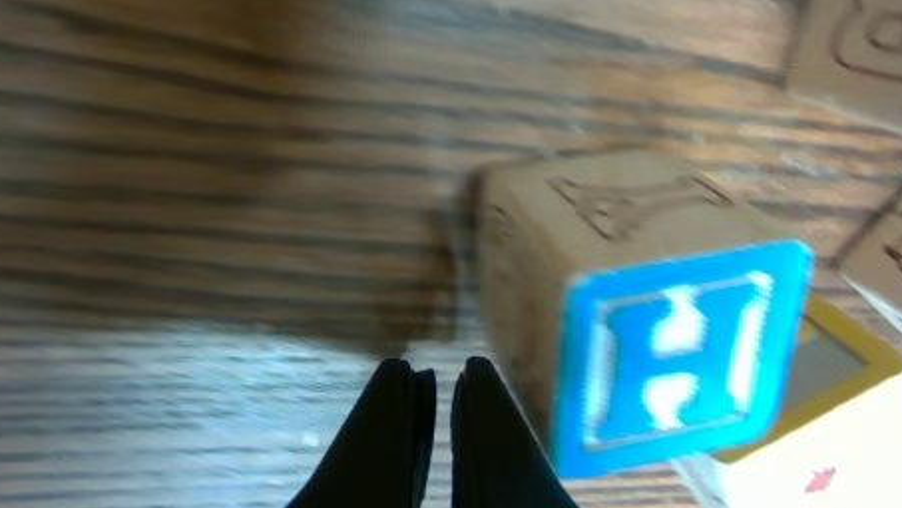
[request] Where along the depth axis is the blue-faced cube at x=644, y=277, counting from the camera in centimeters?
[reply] 7.2
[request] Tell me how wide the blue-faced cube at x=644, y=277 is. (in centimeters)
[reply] 4.2
